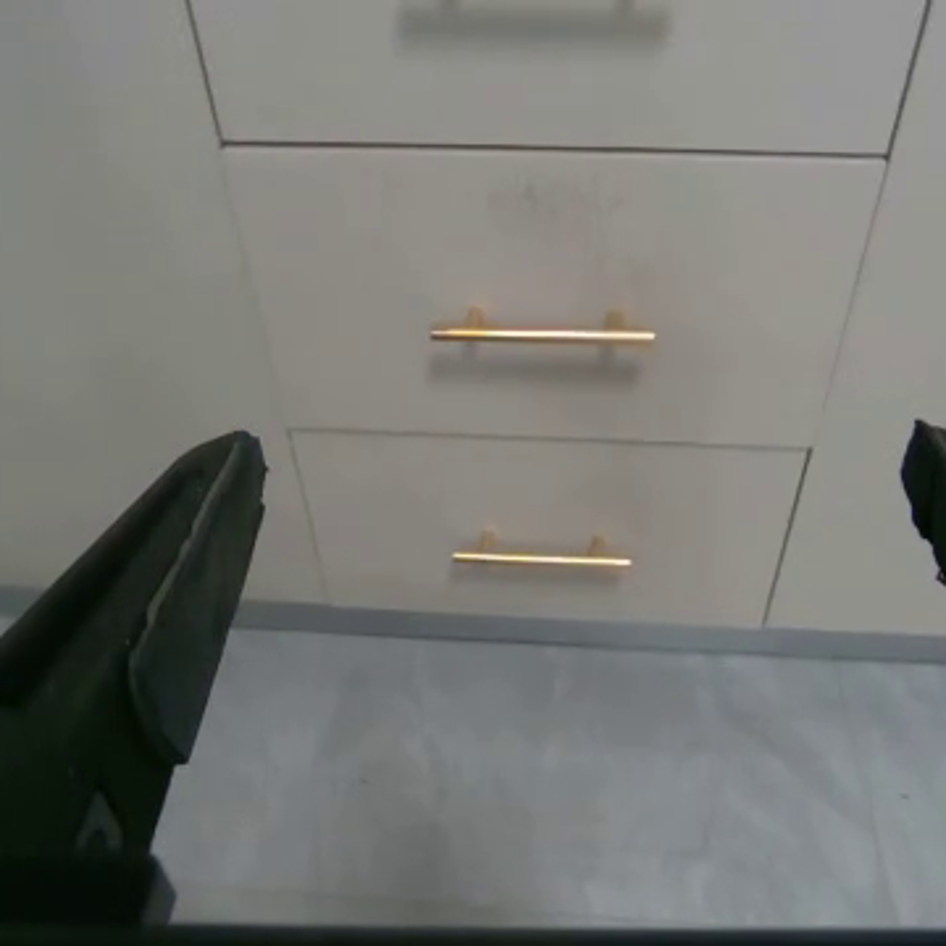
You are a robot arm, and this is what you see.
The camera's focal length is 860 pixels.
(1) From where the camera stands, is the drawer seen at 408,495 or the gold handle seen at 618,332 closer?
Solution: gold handle
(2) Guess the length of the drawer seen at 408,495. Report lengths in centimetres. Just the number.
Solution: 40.7
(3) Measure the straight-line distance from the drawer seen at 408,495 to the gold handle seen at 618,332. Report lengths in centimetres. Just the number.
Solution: 23.4
